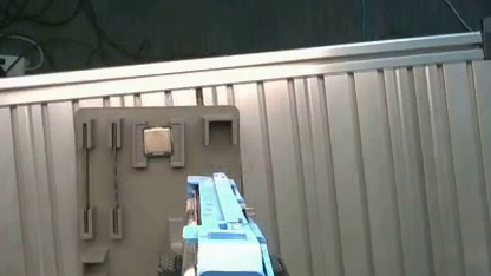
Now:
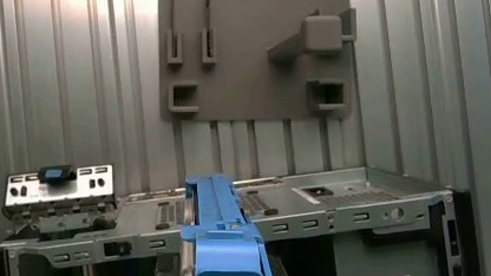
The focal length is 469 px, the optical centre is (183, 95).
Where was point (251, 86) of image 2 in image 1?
[155, 251]
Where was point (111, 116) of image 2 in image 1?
[36, 275]
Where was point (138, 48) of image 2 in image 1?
[59, 222]
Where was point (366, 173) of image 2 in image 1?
out of view
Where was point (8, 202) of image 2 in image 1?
out of view
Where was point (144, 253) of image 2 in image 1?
out of view
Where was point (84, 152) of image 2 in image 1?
out of view
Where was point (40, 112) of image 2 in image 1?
out of view
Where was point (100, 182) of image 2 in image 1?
out of view
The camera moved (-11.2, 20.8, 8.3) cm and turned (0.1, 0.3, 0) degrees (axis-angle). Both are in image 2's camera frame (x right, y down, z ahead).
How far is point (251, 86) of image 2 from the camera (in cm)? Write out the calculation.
In image 1: (155, 251)
Lens distortion: small
Corrected for the turn = (155, 251) rotated by (-0.1, -0.3, 0) degrees = (153, 252)
Parallax in y = 252 − 86 = 166 px
Pixels from centre = 252 − 95 = 157 px
Depth = (focal length × move down − pixels from centre × move ahead) / parallax = (469 × 20.8 − 157 × 8.3) / 166 = (9755.2 − 1303.1) / 166 = 8452.1 / 166 = 50.9 cm
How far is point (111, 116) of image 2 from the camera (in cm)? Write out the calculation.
In image 1: (36, 275)
Lens distortion: small
Corrected for the turn = (36, 275) rotated by (-0.1, -0.3, 0) degrees = (33, 276)
Parallax in y = 276 − 116 = 160 px
Pixels from centre = 276 − 95 = 181 px
Depth = (focal length × move down − pixels from centre × move ahead) / parallax = (469 × 20.8 − 181 × 8.3) / 160 = (9755.2 − 1502.3) / 160 = 8252.9 / 160 = 51.6 cm
